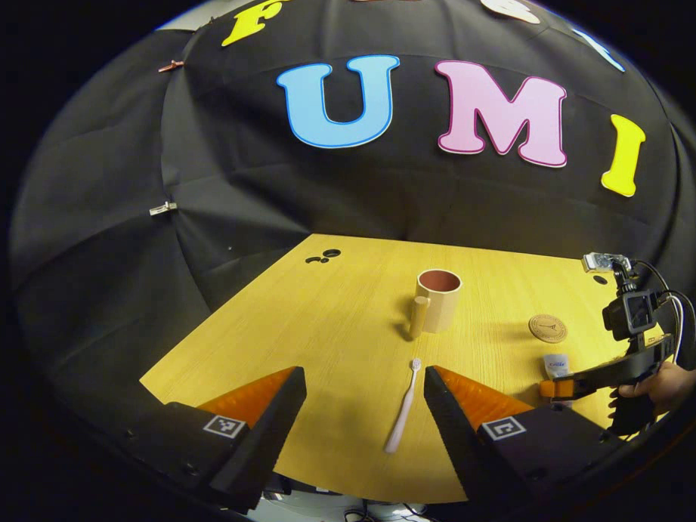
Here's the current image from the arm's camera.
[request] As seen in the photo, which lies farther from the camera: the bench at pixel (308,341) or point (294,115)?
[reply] point (294,115)
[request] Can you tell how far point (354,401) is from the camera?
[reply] 27.9 cm
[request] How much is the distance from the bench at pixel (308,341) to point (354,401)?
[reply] 14.9 cm
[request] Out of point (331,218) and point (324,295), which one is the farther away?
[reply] point (331,218)
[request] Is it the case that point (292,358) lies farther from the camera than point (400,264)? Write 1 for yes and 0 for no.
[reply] 0
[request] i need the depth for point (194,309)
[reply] 72.0 cm
